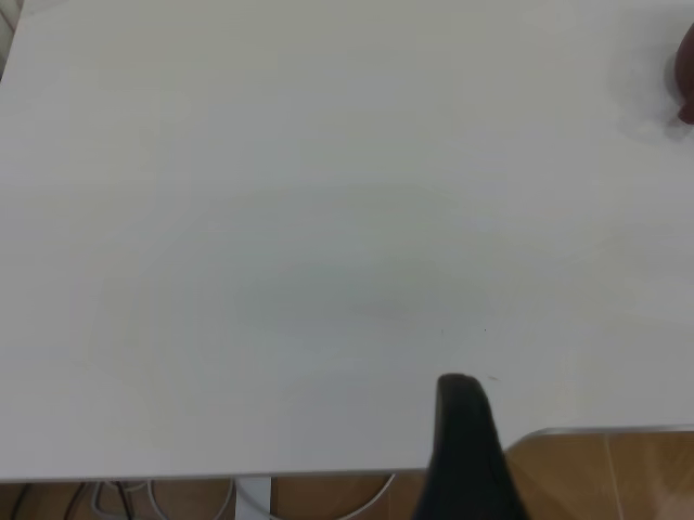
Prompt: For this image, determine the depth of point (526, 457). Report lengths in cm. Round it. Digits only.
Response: 134

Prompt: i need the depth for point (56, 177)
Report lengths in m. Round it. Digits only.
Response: 0.57

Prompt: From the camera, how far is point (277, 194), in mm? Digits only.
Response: 555

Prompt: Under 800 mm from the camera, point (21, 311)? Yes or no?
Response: Yes

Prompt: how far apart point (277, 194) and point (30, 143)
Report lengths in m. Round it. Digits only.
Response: 0.22

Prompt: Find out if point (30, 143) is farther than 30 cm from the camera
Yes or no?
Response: Yes

